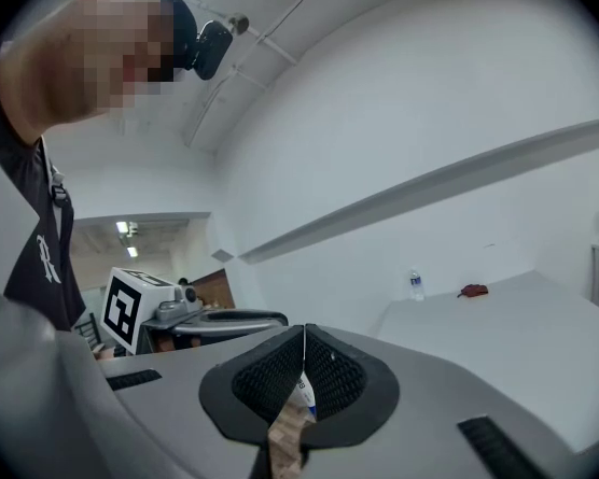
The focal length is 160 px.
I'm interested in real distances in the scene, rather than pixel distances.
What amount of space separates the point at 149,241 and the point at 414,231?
584.2cm

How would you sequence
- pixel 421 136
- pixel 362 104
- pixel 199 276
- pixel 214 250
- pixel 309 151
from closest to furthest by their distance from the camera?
pixel 421 136
pixel 362 104
pixel 309 151
pixel 214 250
pixel 199 276

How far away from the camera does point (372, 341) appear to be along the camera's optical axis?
7.6 centimetres

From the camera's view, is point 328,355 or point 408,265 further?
point 408,265

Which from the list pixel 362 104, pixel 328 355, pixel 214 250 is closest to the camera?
pixel 328 355

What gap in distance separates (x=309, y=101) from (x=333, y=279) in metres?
1.37

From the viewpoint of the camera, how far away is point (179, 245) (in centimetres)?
387.1

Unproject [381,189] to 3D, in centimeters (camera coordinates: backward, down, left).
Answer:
(-80.9, -27.0, -44.4)

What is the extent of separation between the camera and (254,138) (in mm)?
1439

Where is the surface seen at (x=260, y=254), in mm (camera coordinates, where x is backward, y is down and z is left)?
(-1720, 161, 424)

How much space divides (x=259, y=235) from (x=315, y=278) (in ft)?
2.10

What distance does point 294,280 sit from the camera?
145.0 cm

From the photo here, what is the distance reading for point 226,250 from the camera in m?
1.73

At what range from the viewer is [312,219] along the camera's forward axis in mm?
1100

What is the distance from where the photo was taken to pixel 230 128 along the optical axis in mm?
1702

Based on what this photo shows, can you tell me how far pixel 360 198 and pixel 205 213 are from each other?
1.68 meters

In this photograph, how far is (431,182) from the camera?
0.74 m

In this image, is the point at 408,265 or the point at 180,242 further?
the point at 180,242

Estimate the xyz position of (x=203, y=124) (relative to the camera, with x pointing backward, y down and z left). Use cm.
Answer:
(-148.6, -132.7, 109.6)

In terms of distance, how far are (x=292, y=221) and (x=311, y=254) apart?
31.4 cm

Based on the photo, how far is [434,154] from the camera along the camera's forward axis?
61.4cm

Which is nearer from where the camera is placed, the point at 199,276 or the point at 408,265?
the point at 408,265

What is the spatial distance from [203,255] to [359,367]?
3221 millimetres
